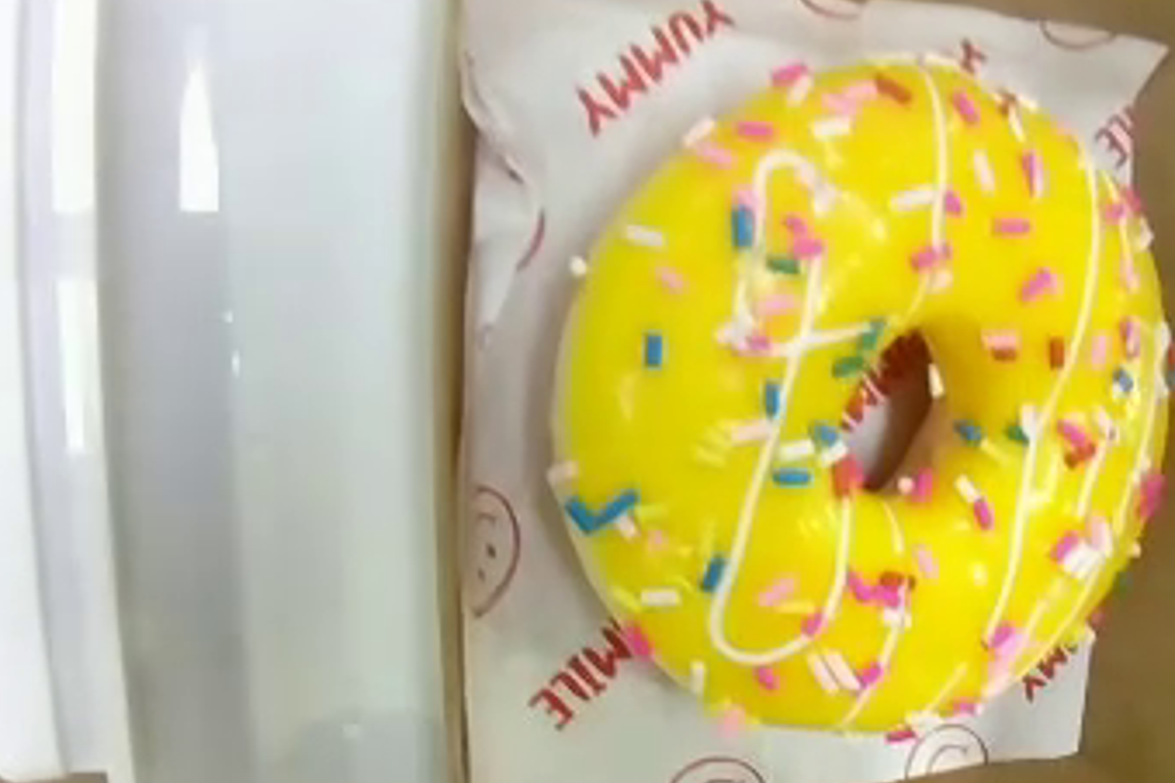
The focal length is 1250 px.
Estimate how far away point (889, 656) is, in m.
0.159
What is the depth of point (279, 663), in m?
0.169
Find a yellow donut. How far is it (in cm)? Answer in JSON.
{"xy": [878, 202], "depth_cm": 14.2}
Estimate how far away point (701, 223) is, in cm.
14.3
